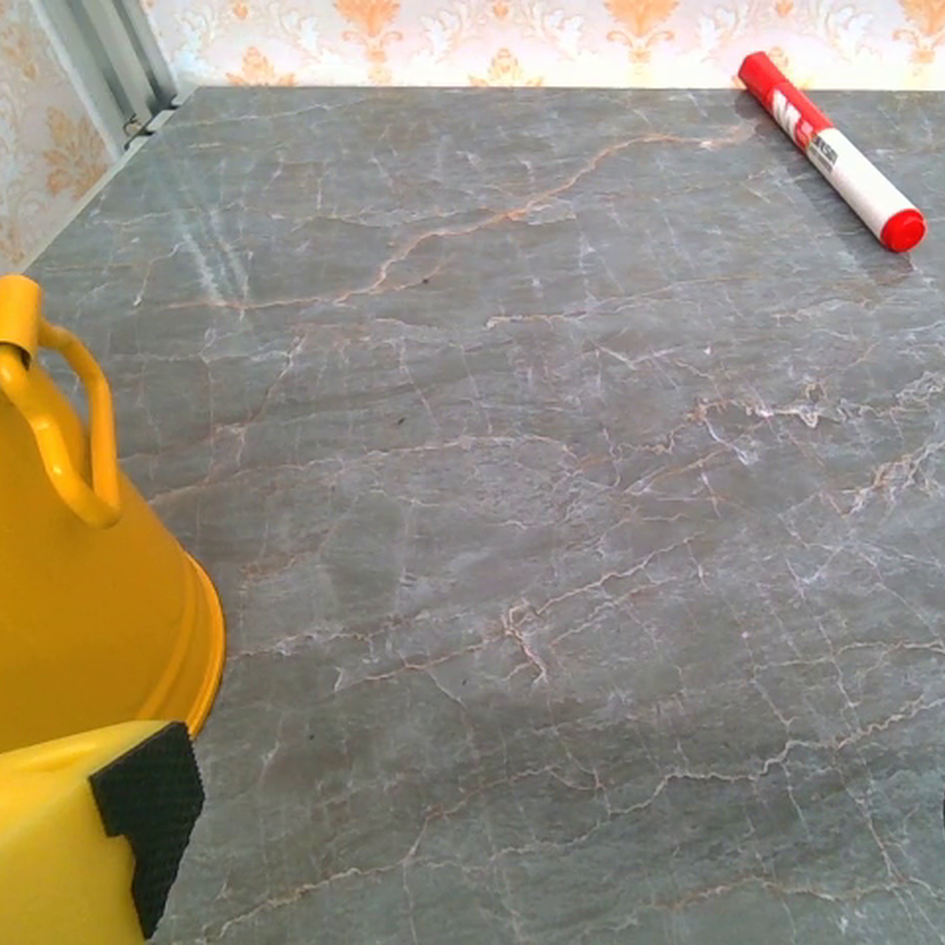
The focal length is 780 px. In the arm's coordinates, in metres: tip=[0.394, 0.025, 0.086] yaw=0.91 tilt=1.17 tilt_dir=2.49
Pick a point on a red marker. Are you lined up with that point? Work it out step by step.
Red marker: at (829, 148)
Spot straight below the gripper: (584, 907)
Offset right in the image ≈ 0.101 m
Offset up in the image ≈ 0.266 m
Image right, in the arm's axes = (cos(yaw), sin(yaw)) = (cos(0.91), sin(0.91)) = (0.614, 0.790)
Image up, in the arm's axes = (-sin(yaw), cos(yaw)) = (-0.790, 0.614)
Move = offset right × image right + offset up × image up = 0.101 × (0.614, 0.790) + 0.266 × (-0.790, 0.614) = (-0.148, 0.243) m
New position = tip + move = (0.394, 0.025) + (-0.148, 0.243) = (0.246, 0.268) m
Distance to move = √((-0.148)² + 0.243²) = 0.285 m
Lined up (within 0.02 m)? 0.285 ≥ 0.02, so no
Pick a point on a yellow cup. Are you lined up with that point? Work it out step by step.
Yellow cup: at (42, 593)
Spot straight below the gripper: (584, 907)
Offset right in the image ≈ -0.092 m
Offset up in the image ≈ 0.036 m
Image right, in the arm's axes = (cos(yaw), sin(yaw)) = (cos(0.91), sin(0.91)) = (0.614, 0.790)
Image up, in the arm's axes = (-sin(yaw), cos(yaw)) = (-0.790, 0.614)
Move = offset right × image right + offset up × image up = -0.092 × (0.614, 0.790) + 0.036 × (-0.790, 0.614) = (-0.085, -0.051) m
New position = tip + move = (0.394, 0.025) + (-0.085, -0.051) = (0.309, -0.026) m
Distance to move = √((-0.085)² + (-0.051)²) = 0.099 m
Lined up (within 0.02 m)? 0.099 ≥ 0.02, so no
